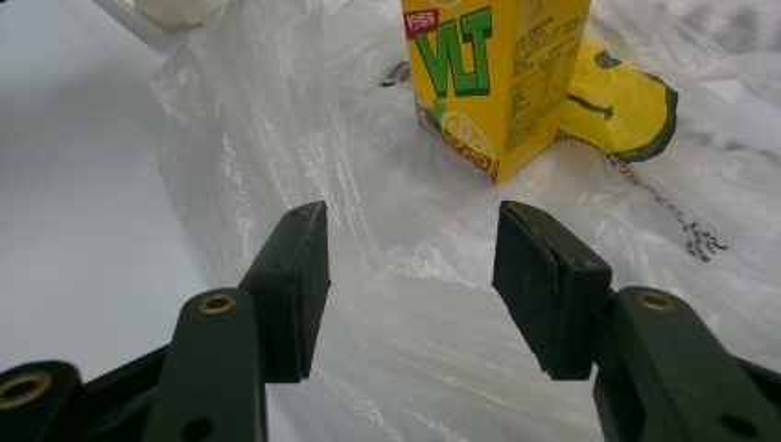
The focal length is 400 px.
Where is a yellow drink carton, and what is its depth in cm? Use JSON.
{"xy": [492, 48], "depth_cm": 14.1}
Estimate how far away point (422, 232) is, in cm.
18.7
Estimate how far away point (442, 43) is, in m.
0.16
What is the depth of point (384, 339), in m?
0.16
